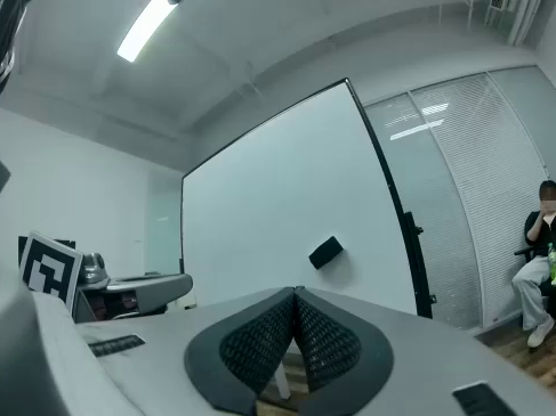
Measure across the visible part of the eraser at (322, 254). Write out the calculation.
Physical span ≈ 11.0 cm
Edge pixels: (311, 264), (339, 241)
Apparent span = sqrt((339 - 311)^2 + (264 - 241)^2) = 36 px
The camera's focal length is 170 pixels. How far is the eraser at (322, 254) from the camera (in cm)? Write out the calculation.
Distance from the camera = focal length * physical span / apparent span = 170 * 11.0 / 36 = 51.9 cm
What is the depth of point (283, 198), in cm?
64.5
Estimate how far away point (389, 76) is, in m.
1.596
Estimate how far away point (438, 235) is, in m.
1.189
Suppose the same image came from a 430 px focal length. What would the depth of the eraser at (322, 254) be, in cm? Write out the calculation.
Distance from the camera = focal length * physical span / apparent span = 430 * 11.0 / 36 = 131.4 cm
